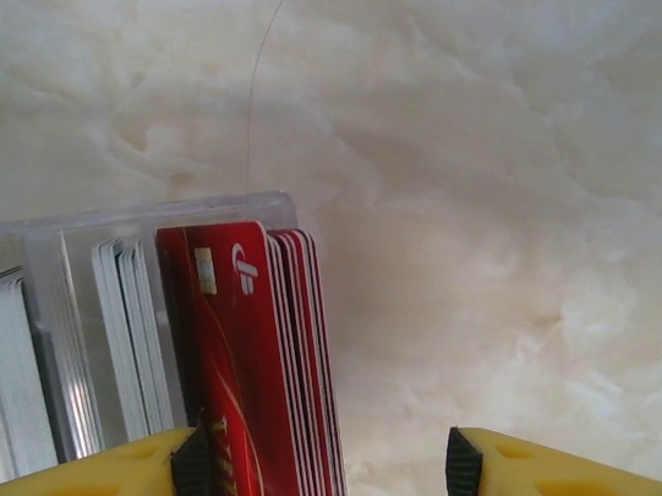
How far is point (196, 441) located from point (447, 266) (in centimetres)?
10.7

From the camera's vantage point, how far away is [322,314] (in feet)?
0.304

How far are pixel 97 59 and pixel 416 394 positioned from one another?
0.157 m

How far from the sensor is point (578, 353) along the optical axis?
0.169 metres

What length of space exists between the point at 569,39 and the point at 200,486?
0.548 ft

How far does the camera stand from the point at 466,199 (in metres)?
0.163

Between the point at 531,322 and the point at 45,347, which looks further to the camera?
the point at 531,322

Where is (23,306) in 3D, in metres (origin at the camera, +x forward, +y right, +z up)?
(0.109, -0.071, -0.014)

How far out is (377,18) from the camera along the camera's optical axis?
15.7 centimetres

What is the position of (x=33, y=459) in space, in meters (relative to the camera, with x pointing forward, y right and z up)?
(0.112, -0.072, -0.051)

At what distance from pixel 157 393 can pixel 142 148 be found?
0.304ft

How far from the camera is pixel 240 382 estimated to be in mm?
105

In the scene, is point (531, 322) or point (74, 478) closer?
point (74, 478)

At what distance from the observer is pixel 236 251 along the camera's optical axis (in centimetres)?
9.7

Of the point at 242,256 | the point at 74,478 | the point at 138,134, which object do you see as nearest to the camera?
the point at 74,478

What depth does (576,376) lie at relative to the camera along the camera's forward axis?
0.559ft

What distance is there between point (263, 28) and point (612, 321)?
0.508ft

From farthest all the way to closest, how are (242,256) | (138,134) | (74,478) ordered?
(138,134) → (242,256) → (74,478)

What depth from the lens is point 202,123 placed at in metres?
0.160

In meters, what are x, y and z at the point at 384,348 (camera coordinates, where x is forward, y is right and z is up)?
(0.169, 0.019, -0.035)

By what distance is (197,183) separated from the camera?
0.532 ft

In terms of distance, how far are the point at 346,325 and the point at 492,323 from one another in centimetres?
5.1

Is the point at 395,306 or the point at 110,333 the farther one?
the point at 395,306
